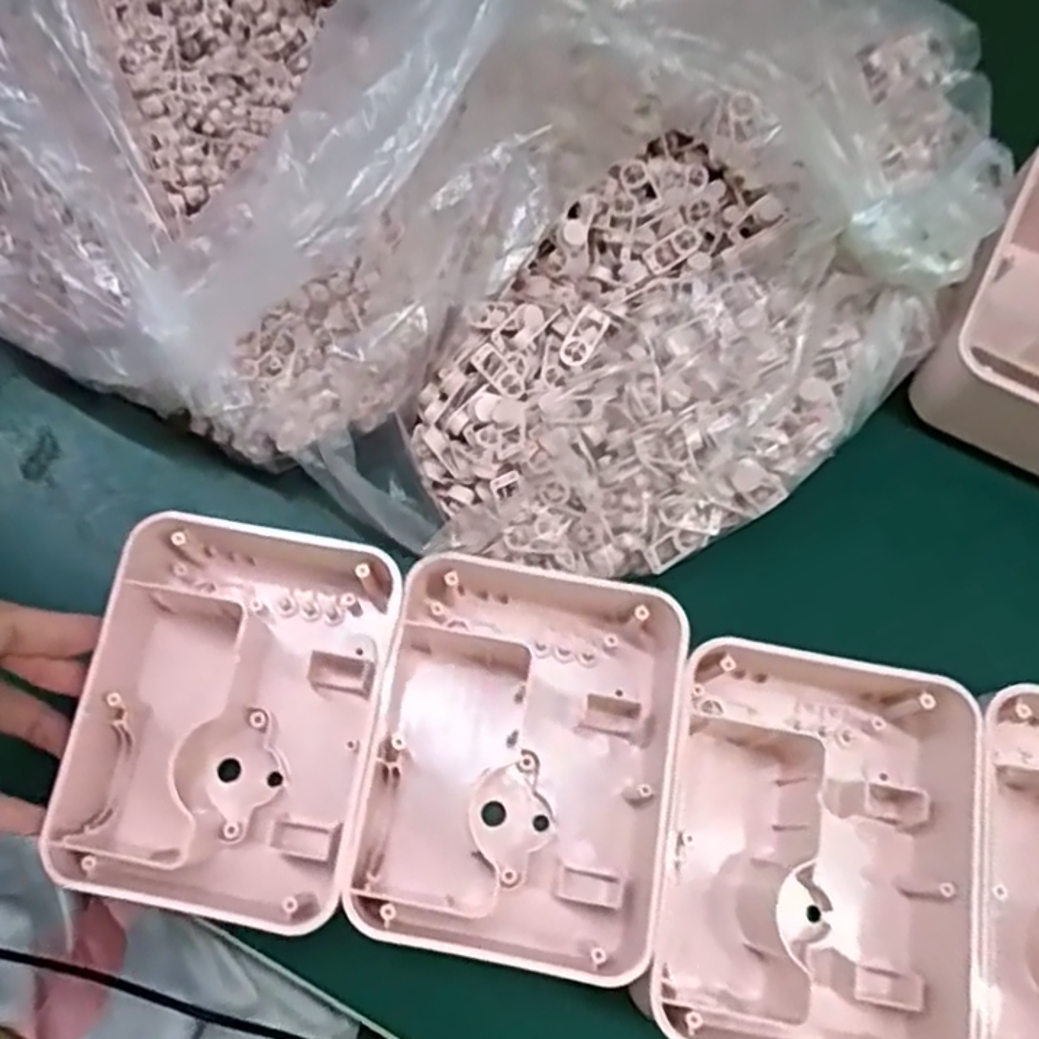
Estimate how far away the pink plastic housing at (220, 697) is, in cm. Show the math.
Edge pixels: (258, 525), (177, 912)
Real size ≈ 14.0 cm
Size in the image = sqrt((258 - 177)^2 + (912 - 525)^2) = 395 px
Focal length ≈ 880 px
Distance = focal length * real size / size in the image = 880 * 14.0 / 395 = 31.2 cm
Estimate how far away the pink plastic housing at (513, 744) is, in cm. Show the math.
Edge pixels: (567, 575), (488, 961)
Real size ≈ 13.7 cm
Size in the image = sqrt((567 - 488)^2 + (961 - 575)^2) = 394 px
Distance = focal length * real size / size in the image = 880 * 13.7 / 394 = 30.6 cm
